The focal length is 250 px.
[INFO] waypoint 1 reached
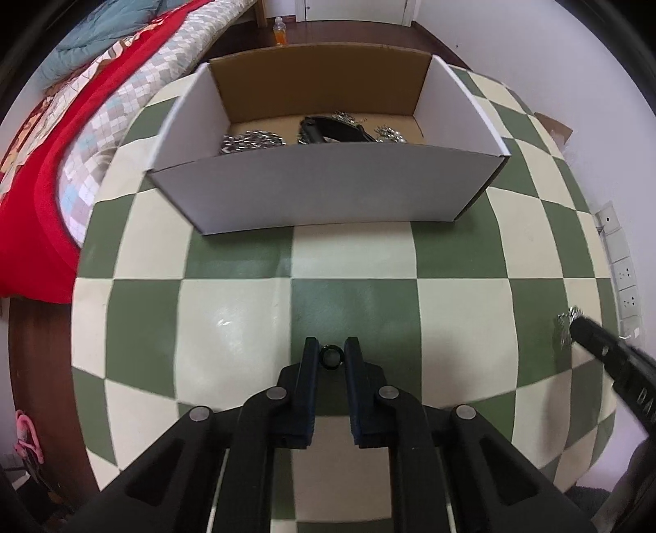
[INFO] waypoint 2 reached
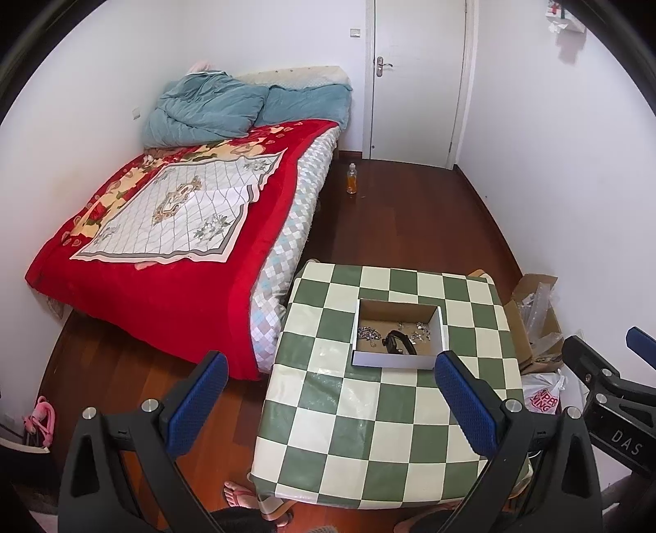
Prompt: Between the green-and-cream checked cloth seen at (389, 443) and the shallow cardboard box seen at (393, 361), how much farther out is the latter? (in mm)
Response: 78

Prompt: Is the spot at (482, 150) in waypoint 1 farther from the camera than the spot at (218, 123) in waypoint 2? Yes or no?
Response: No

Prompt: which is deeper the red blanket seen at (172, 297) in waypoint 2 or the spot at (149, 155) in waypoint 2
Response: spot at (149, 155) in waypoint 2

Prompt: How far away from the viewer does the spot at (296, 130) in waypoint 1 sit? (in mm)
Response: 180

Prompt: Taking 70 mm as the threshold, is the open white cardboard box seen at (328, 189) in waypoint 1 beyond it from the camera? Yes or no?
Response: Yes

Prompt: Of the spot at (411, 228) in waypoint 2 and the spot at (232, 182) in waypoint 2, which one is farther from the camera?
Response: spot at (411, 228) in waypoint 2

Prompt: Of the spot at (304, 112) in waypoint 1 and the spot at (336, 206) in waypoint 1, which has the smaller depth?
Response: spot at (336, 206) in waypoint 1

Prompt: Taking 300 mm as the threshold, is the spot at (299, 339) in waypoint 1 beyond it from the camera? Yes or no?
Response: No

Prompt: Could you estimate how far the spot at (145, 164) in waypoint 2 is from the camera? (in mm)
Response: 1375

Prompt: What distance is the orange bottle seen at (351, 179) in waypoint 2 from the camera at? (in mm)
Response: 1715

